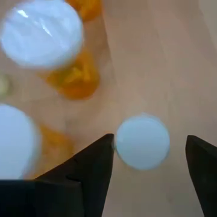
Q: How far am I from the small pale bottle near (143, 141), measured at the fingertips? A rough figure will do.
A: 2 centimeters
